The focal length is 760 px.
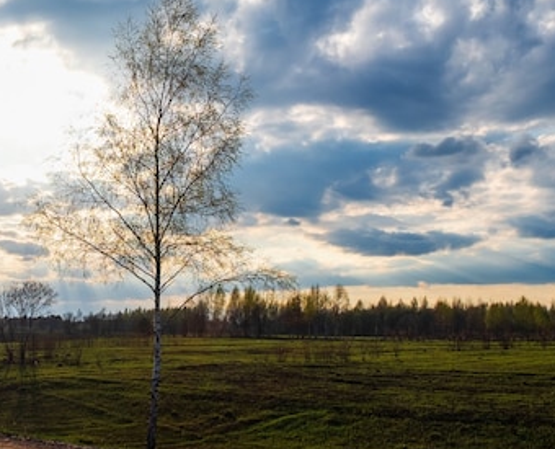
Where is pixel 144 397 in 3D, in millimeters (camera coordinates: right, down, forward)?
(-6157, 8023, 34498)

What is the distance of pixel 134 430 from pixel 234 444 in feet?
15.2

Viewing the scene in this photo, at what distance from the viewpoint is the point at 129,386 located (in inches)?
1470

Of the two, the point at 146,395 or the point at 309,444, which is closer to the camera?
the point at 309,444

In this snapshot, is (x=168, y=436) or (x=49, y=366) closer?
(x=168, y=436)

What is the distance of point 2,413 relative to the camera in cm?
3302

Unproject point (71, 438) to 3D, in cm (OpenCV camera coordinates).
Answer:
(-763, 793, 2729)

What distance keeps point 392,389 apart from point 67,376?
59.0 feet

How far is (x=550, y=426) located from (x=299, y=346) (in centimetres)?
5350

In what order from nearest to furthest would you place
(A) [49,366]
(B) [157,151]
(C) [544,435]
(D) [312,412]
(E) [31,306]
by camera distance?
1. (B) [157,151]
2. (C) [544,435]
3. (D) [312,412]
4. (A) [49,366]
5. (E) [31,306]

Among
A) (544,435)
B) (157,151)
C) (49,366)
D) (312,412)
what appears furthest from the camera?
(49,366)

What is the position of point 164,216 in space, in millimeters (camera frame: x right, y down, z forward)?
(-3179, -214, 20927)

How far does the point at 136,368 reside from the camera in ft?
156

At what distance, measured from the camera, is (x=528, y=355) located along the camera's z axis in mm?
60187

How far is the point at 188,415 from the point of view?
1253 inches

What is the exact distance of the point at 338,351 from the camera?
63141mm

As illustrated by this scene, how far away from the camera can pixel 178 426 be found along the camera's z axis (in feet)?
99.0

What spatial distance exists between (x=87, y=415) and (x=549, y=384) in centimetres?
2153

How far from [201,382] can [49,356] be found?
67.7 ft

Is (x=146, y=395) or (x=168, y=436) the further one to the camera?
(x=146, y=395)

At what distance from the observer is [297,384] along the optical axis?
38.0m

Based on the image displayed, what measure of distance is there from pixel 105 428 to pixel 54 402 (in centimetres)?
621

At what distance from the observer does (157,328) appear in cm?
2084
